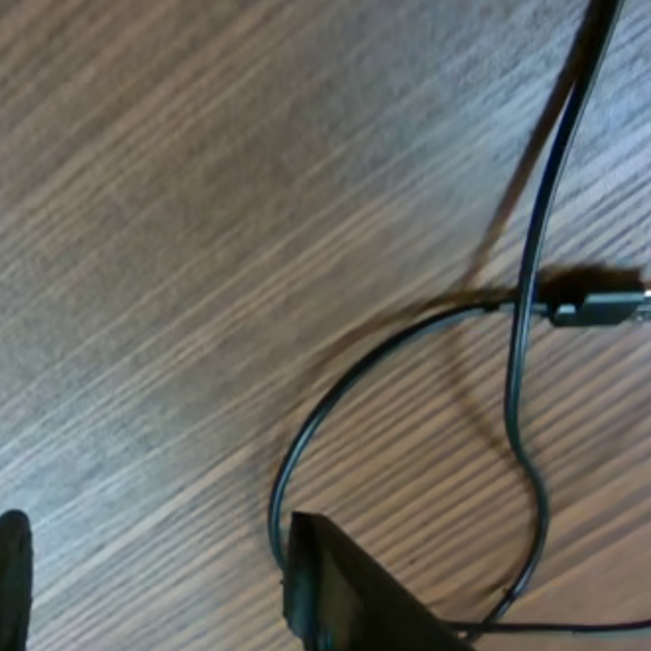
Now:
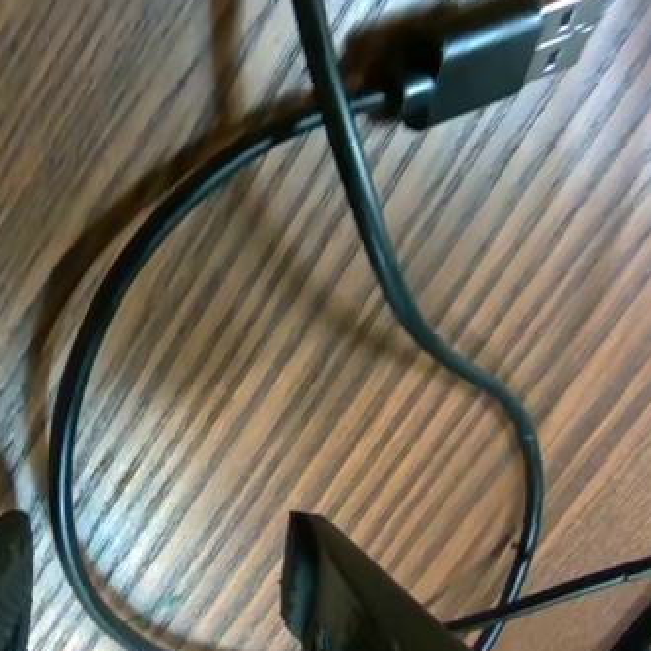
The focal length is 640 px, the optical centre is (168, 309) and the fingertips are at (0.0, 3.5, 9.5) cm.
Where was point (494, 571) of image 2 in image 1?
[486, 601]
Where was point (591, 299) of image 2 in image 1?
[615, 450]
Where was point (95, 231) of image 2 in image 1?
[372, 324]
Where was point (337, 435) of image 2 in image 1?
[429, 475]
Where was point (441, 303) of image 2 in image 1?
[529, 417]
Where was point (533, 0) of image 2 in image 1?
[642, 286]
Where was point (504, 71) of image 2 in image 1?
[614, 315]
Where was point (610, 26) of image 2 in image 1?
out of view
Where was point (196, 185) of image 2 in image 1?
[435, 318]
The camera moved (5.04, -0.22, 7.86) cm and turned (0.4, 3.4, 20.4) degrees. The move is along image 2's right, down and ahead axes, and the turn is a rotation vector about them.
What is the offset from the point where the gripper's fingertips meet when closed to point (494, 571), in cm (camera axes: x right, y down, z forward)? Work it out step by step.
In image 1: (486, 601)
Lens distortion: small
Without the rotation = (486, 601) rotated by (-0.4, -3.4, -20.4) degrees = (521, 478)
Shift in y = 478 - 571 = -93 px
Pixels from centre = 478 - 309 = 169 px
Depth = (focal length * move down - pixels from centre * move ahead) / shift = (640 * (-0.22) - 169 * 7.86) / (-93) = (-140.8 - 1328.34) / (-93) = -1469.14 / (-93) = 15.8 cm
Right of the camera = (x - centre x) * depth / focal length = (494 - 168) * 15.8 / 640 = 8.0 cm
Down from the camera = (y - centre y) * depth / focal length = (571 - 309) * 15.8 / 640 = 6.5 cm
Offset = (right, down, depth) - fingertips = (8.0, 6.5, 15.8) - (0.0, 3.5, 9.5) = (8.0, 3.0, 6.3) cm
Between the fingers? no
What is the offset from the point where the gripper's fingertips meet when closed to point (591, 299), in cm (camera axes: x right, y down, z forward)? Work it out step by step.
In image 1: (615, 450)
Lens distortion: small
Without the rotation = (615, 450) rotated by (-0.4, -3.4, -20.4) degrees = (582, 297)
Shift in x = 582 - 591 = -9 px, too small to triangulate
Estimated depth: about 12.8 cm
Right of the camera = (x - centre x) * depth / focal length = (591 - 168) * 12.8 / 640 = 8.5 cm
Down from the camera = (y - centre y) * depth / focal length = (299 - 309) * 12.8 / 640 = -0.2 cm
Offset = (right, down, depth) - fingertips = (8.5, -0.2, 12.8) - (0.0, 3.5, 9.5) = (8.5, -3.7, 3.3) cm
Between the fingers? no
